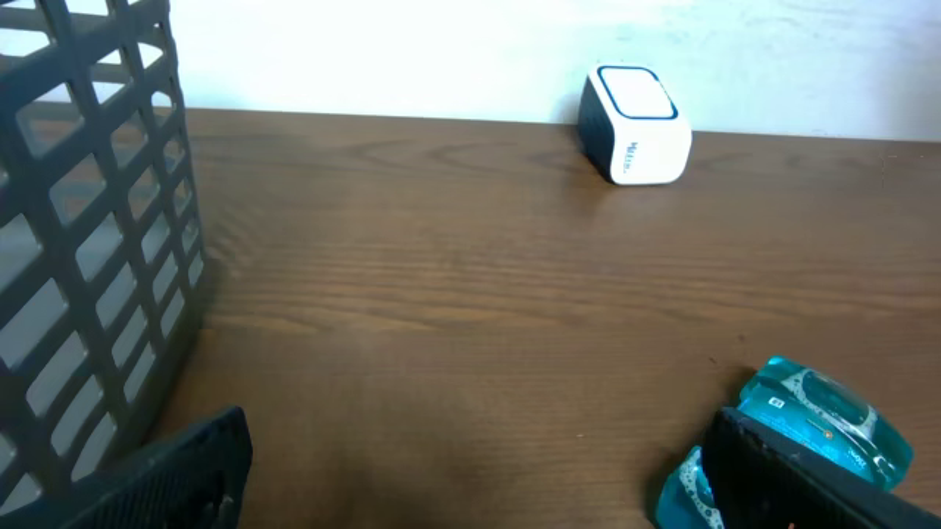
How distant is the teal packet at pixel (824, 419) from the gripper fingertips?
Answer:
18 centimetres.
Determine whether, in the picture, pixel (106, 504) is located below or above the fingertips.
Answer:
Below.
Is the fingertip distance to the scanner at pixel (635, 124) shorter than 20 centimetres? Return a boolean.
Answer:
False
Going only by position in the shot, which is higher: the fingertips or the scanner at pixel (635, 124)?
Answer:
The scanner at pixel (635, 124).
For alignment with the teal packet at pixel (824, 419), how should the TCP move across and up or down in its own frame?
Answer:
15 centimetres right and 7 centimetres down.
